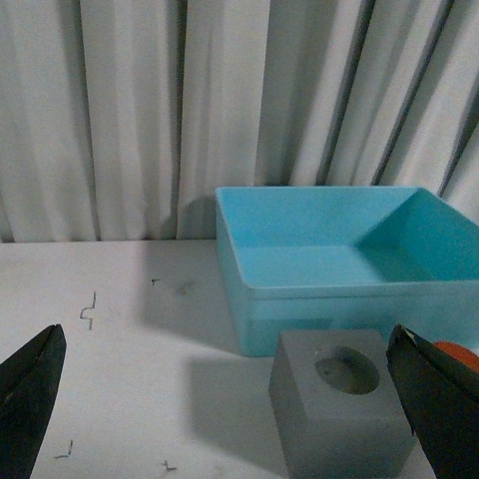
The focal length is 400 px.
**What planar move lines the claw up with the round-recess cube located at 343,415, no forward motion?**
Right by 104 mm and down by 171 mm.

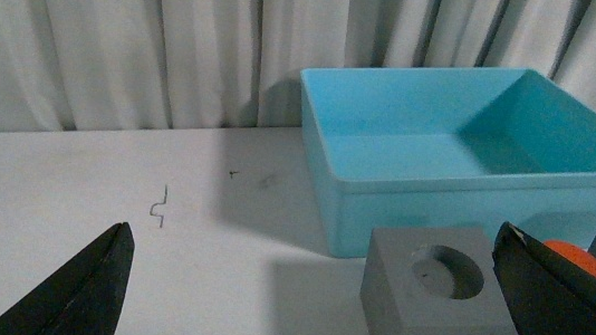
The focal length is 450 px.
**What planar move lines the claw up with the round-recess cube located at 441,308, no forward motion?**
Right by 106 mm and down by 171 mm.

